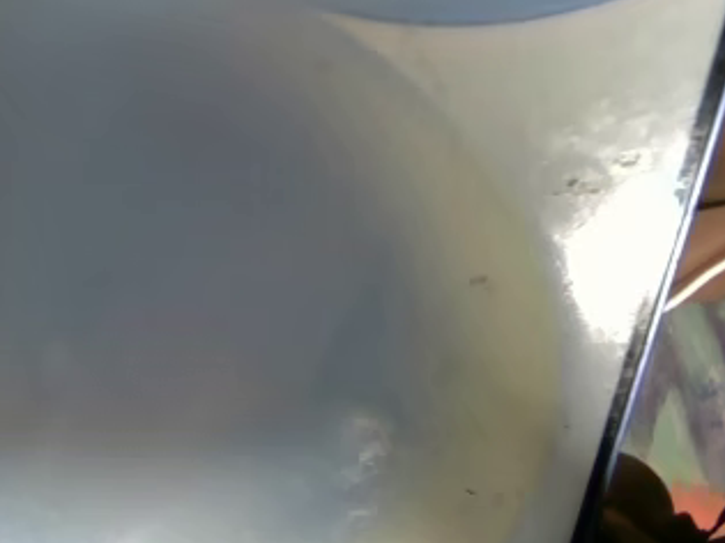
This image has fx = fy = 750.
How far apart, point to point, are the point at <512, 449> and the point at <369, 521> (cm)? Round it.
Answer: Roughly 2 cm in a straight line.
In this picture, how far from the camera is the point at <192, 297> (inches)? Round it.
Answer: Approximately 3 in.
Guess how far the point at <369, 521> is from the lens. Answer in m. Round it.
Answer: About 0.09 m.
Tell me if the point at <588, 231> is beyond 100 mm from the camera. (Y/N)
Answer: N
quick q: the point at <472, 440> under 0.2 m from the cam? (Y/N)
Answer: Y
